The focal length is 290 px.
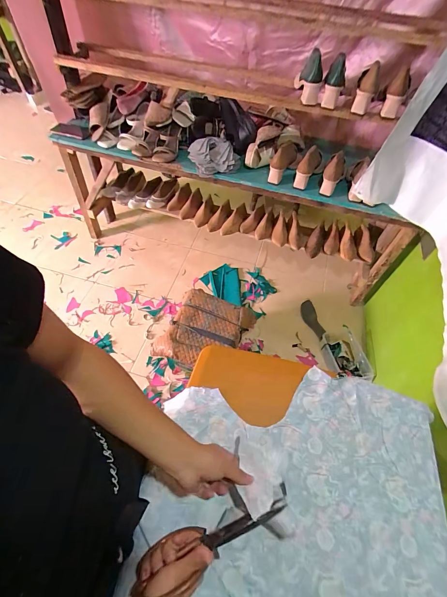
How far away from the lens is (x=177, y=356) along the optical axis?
42.77 inches

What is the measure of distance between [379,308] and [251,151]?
36.31 inches

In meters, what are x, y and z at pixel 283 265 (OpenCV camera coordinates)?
(0.364, -0.202, 1.778)

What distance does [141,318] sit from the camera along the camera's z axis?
1.498 metres

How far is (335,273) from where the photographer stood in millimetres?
1741

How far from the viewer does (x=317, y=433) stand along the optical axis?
542mm

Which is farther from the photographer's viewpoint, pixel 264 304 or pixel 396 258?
pixel 264 304

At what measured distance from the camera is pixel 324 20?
100.4 centimetres

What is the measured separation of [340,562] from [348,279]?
4.847 feet

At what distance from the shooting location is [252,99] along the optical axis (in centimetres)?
109.3

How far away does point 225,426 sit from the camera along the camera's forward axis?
1.766ft

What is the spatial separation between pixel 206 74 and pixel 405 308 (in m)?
1.339

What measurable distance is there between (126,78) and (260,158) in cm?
63.9

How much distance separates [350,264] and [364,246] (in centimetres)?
27.2

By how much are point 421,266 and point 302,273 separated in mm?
659

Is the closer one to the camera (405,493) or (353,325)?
(405,493)

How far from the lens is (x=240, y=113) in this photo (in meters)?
1.106

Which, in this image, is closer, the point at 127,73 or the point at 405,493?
the point at 405,493

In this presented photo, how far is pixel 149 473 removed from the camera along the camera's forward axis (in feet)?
1.598

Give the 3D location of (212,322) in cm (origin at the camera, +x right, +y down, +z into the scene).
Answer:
(-4.4, 9.7, 117.6)

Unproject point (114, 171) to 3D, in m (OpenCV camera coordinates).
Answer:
(-0.641, -0.750, 1.723)

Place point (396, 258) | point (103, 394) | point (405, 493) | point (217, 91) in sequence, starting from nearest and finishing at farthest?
point (103, 394) → point (405, 493) → point (217, 91) → point (396, 258)

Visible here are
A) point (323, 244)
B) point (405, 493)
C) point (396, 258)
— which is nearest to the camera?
point (405, 493)
